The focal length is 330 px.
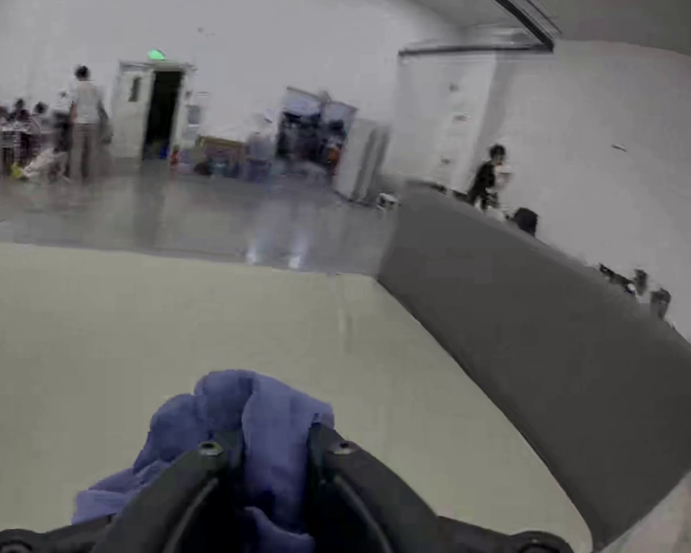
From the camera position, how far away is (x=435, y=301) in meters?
1.250

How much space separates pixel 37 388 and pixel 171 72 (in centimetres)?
650.9

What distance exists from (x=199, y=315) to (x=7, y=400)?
0.589 meters

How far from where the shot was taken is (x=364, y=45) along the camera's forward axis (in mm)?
5944

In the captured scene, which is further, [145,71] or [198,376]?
[145,71]

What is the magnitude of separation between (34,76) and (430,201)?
7.277 meters

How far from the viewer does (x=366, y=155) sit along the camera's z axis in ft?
20.978

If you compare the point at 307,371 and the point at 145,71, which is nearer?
the point at 307,371

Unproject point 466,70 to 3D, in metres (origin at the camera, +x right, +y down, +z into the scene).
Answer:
(3.253, -5.017, 6.910)

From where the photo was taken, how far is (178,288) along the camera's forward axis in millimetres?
985

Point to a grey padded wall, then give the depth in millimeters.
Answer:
(557, 320), 837 millimeters

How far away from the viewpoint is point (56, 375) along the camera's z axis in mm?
489

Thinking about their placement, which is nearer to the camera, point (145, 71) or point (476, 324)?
point (476, 324)

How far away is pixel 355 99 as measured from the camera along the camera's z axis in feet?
21.176

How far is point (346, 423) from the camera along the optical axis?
0.713 m

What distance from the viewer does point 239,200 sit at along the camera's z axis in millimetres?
4326

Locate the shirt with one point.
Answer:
(275,417)

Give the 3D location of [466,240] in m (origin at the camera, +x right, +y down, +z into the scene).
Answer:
(0.439, -0.129, 1.144)

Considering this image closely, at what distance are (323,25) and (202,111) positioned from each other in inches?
121.37
